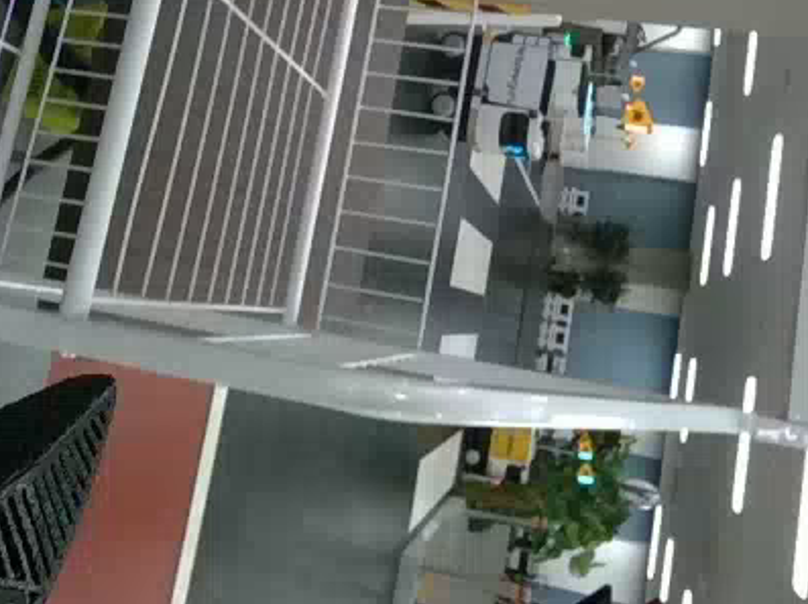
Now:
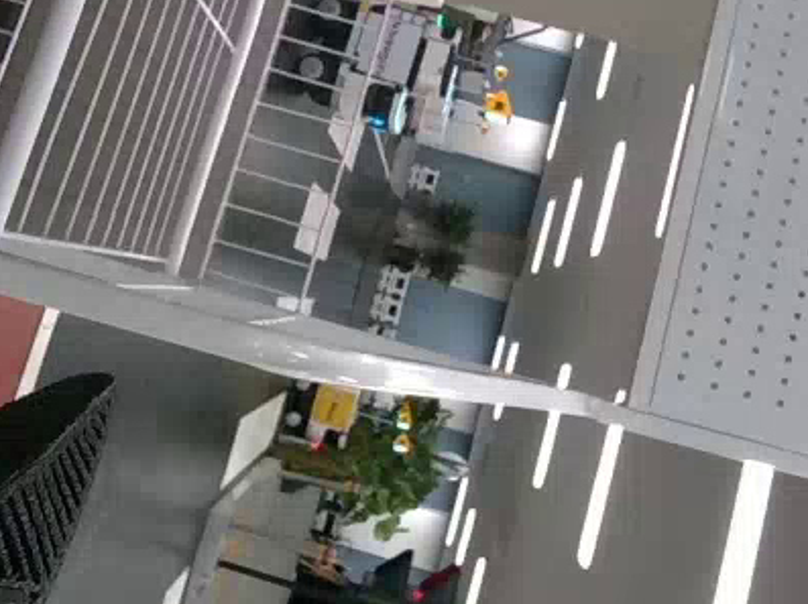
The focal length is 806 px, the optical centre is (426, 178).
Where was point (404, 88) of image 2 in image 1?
[538, 113]
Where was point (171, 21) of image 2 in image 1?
[250, 71]
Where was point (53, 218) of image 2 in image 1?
[150, 278]
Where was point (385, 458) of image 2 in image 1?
[570, 490]
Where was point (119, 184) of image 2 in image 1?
[219, 238]
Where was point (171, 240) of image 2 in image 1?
[286, 290]
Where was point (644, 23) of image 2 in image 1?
[777, 6]
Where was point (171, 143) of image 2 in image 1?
[270, 192]
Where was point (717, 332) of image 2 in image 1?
out of view
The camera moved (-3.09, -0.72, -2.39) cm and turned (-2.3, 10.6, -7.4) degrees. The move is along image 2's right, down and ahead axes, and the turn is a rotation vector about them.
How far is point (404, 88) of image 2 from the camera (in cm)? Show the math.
In image 1: (538, 113)
Lens distortion: small
With the camera's turn undone = (538, 113) rotated by (2.3, -10.6, 7.4) degrees = (398, 86)
Disparity in x = 398 − 404 = -6 px, too small to triangulate
Estimated depth ≈ 468.7 cm
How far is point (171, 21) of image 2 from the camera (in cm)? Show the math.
In image 1: (250, 71)
Lens distortion: small
With the camera's turn undone = (250, 71) rotated by (2.3, -10.6, 7.4) degrees = (103, -3)
Disparity in x = 103 − 171 = -68 px
Pixels from centre = 103 − 426 = -323 px
Depth = (focal length × move right − pixels from centre × move ahead) ÷ disparity = (806 × (-3.09) − (-323) × (-2.39)) ÷ (-68) = (-2490.54 − 771.97) ÷ (-68) = -3262.51 ÷ (-68) = 48.0 cm
